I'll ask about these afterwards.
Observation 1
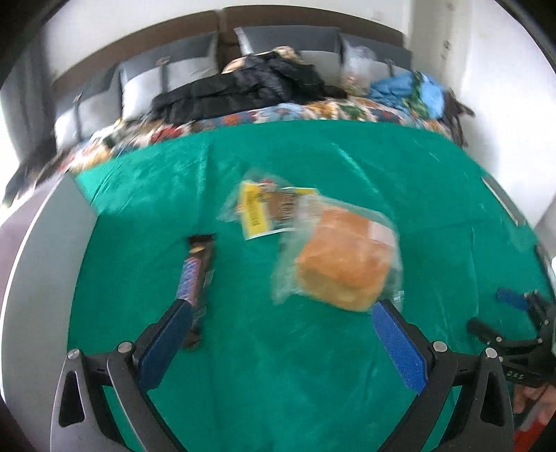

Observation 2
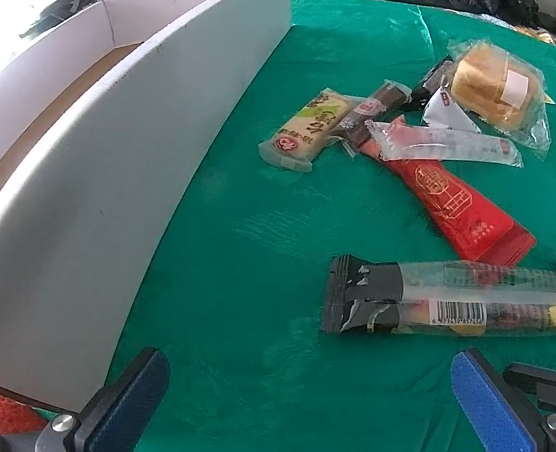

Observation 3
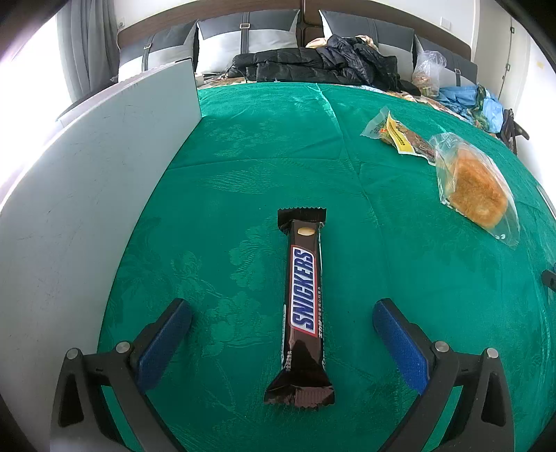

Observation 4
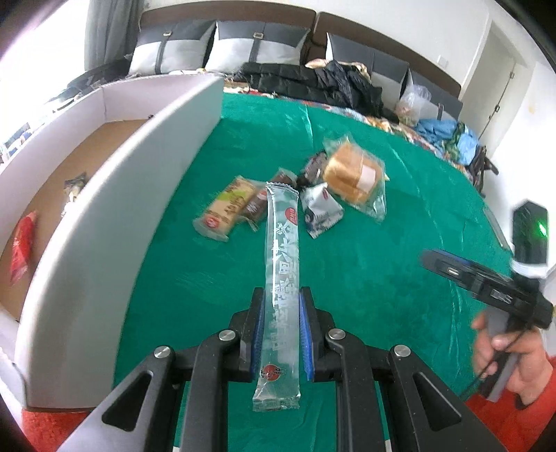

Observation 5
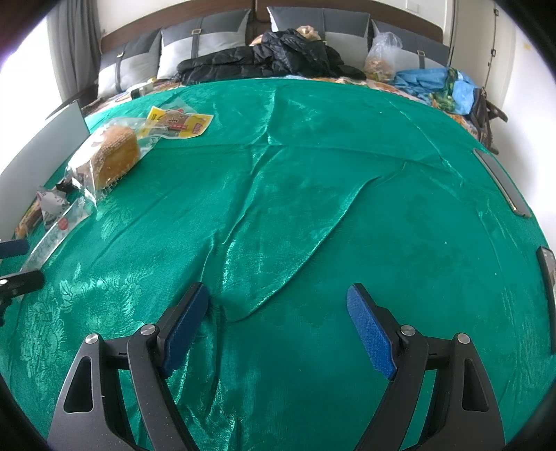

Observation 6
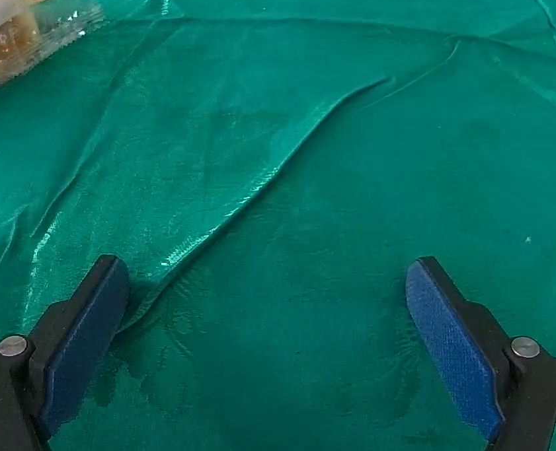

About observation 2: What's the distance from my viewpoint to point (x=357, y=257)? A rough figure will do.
18 centimetres
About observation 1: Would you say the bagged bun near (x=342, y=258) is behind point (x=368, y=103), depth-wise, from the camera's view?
nope
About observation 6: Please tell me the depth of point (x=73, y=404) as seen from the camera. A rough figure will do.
7 centimetres
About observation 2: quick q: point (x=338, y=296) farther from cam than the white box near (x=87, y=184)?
yep
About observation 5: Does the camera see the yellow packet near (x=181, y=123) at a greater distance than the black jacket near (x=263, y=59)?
nope
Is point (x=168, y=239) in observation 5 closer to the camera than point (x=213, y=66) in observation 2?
yep
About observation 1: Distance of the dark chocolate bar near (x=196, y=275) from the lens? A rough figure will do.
18 centimetres
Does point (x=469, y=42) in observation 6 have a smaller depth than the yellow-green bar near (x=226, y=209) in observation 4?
yep
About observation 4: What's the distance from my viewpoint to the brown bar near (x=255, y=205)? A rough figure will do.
23 centimetres
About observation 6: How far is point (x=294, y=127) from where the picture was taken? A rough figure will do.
15 centimetres
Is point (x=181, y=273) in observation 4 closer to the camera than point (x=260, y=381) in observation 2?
nope
